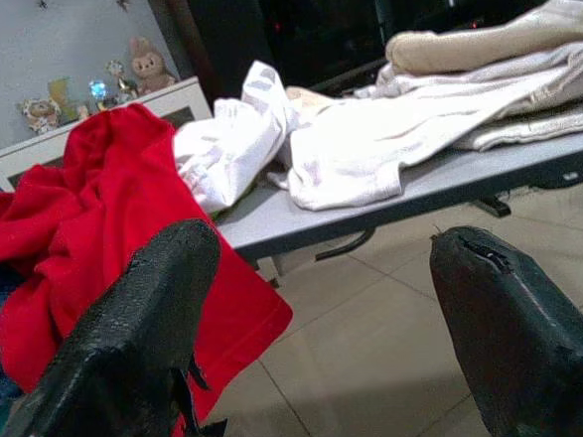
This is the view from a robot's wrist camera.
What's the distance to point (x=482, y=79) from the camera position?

49.4 centimetres.

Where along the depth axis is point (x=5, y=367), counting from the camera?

33.2 centimetres.

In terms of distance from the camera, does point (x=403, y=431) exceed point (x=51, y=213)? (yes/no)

Yes.

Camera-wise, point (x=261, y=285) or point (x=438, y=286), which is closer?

Point (x=438, y=286).

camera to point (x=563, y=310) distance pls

6.4 centimetres.

